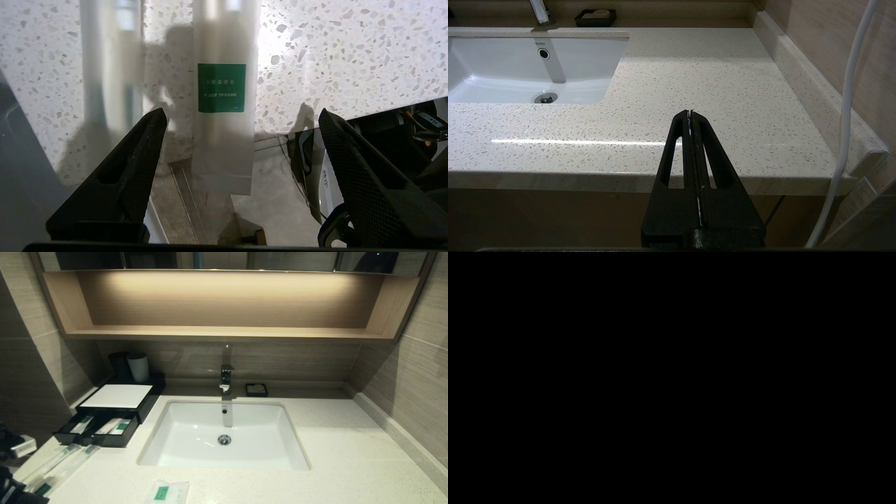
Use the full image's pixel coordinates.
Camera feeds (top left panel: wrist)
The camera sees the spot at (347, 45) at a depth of 13.3 centimetres.
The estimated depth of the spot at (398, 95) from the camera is 14.1 centimetres.
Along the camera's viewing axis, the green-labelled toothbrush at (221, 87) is 13.0 centimetres out.
